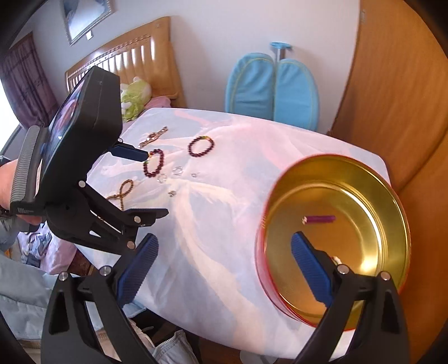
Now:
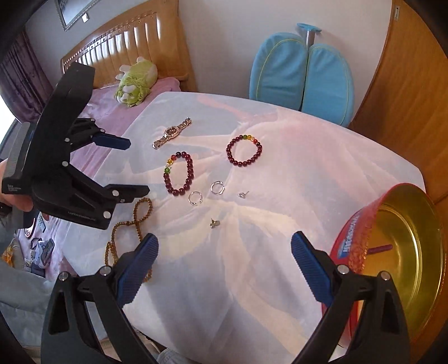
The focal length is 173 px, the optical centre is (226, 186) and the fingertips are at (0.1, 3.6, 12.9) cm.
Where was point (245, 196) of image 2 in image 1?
[196, 176]
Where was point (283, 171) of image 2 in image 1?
[228, 158]
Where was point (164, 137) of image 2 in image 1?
[147, 140]
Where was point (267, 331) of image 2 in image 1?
[205, 281]
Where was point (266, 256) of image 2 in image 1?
[206, 216]
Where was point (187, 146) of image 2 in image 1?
[162, 145]
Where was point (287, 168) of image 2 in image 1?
[232, 156]
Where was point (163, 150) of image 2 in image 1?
[146, 148]
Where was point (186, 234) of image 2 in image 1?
[153, 201]
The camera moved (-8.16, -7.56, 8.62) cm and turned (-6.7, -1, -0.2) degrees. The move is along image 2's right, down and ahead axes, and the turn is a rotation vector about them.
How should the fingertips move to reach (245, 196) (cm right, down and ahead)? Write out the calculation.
Match in image 1: (196, 176)
Lens distortion: small
Corrected for the turn = (196, 176) rotated by (6.7, 1, 0.2) degrees = (199, 155)
Parallax in x = 199 - 245 = -46 px
Pixels from centre = 199 - 226 = -27 px
Depth = (focal length * move right - pixels from centre * move ahead) / parallax = (173 * (-8.16) - (-27) * 8.62) / (-46) = (-1411.68 - (-232.74)) / (-46) = -1178.94 / (-46) = 25.6 cm
Right of the camera = (x - centre x) * depth / focal length = (245 - 226) * 25.6 / 173 = 2.8 cm
Down from the camera = (y - centre y) * depth / focal length = (196 - 186) * 25.6 / 173 = 1.5 cm
Offset = (right, down, depth) - fingertips = (2.8, 1.5, 25.6) - (0.1, 3.6, 12.9) = (2.7, -2.1, 12.7) cm
If I closed now, would that point be between the fingertips? no
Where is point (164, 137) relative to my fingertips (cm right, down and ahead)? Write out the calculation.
Match in image 1: (147, 140)
Lens distortion: too large to triangulate
Depth by eye: about 31.8 cm
Right of the camera: about -12.2 cm
Down from the camera: about -9.7 cm
Offset = (right, down, depth) - fingertips = (-12.2, -9.7, 31.8) - (0.1, 3.6, 12.9) = (-12.3, -13.3, 18.9) cm
If I closed now, would that point be between the fingertips? no
